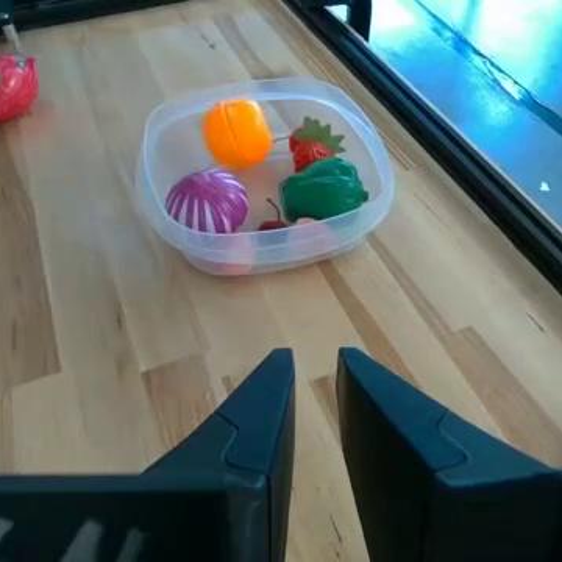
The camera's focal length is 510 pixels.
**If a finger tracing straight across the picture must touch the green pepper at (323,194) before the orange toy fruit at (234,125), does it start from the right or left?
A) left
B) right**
B

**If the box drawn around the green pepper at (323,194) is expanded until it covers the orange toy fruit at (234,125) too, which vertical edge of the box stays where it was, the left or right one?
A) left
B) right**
B

